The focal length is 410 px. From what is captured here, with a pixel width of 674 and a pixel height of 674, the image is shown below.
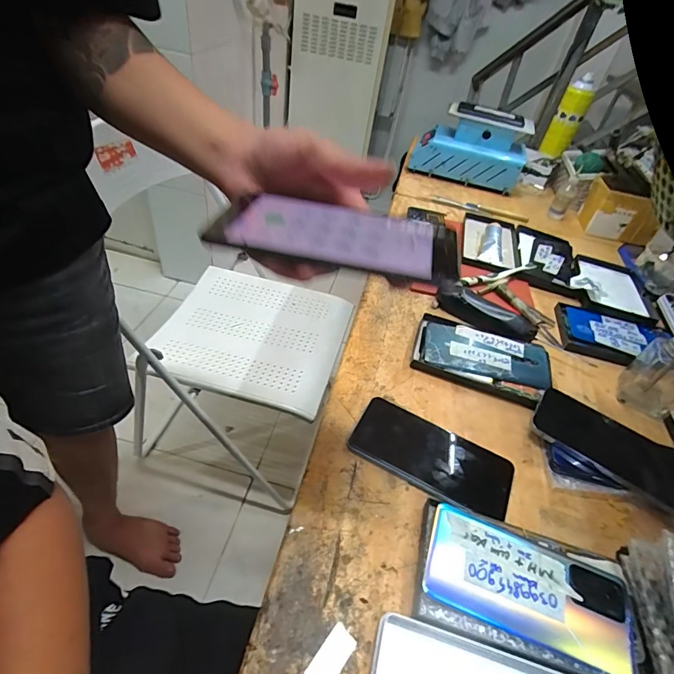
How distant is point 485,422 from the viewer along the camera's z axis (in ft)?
1.525

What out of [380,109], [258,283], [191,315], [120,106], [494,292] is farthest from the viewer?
[380,109]

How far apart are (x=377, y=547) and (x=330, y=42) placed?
4.968ft

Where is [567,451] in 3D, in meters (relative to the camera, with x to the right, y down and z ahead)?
(0.247, 0.122, 0.435)

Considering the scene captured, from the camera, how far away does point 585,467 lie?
425mm

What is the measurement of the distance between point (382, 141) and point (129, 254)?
1.273m

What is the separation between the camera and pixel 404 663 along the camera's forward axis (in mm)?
311

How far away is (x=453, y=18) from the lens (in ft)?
4.760

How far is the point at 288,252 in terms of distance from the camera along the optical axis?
23.5 cm

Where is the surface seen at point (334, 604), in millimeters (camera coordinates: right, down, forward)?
(-2, 210, 319)

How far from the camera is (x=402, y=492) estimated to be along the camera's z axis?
393 mm

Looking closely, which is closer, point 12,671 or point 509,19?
point 12,671

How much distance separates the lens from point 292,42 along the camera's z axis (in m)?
1.399

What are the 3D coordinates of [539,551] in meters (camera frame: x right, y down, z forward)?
(0.171, 0.180, 0.342)

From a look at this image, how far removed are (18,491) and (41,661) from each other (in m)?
0.103

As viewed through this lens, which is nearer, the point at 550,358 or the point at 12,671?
the point at 12,671

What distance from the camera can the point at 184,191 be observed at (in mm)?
1226

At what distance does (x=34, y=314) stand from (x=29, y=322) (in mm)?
13

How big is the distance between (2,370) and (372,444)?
43.0 centimetres

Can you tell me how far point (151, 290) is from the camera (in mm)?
1534

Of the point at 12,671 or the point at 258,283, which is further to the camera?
the point at 258,283

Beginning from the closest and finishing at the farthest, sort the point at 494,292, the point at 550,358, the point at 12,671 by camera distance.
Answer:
the point at 12,671 < the point at 550,358 < the point at 494,292

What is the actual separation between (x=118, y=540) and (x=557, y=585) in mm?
922
